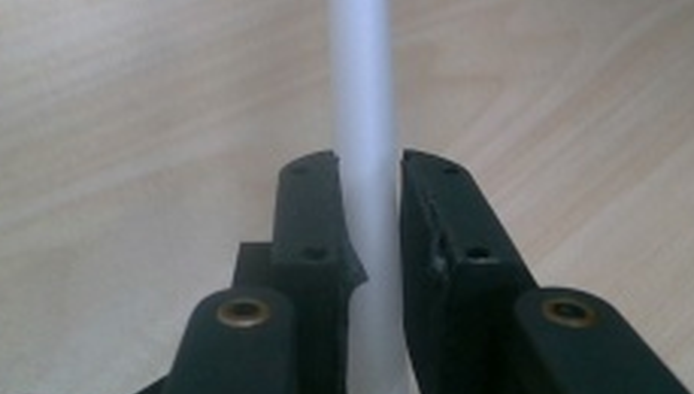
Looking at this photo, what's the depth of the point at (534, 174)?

18.9 cm

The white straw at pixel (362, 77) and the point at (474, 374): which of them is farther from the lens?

the white straw at pixel (362, 77)

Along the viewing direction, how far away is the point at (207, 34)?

18.7 cm

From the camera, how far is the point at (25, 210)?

14.7 cm

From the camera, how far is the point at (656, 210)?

19.4 cm

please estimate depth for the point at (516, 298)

7.6 cm

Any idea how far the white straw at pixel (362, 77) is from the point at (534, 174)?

9.1 cm

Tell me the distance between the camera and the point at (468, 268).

7.8 cm

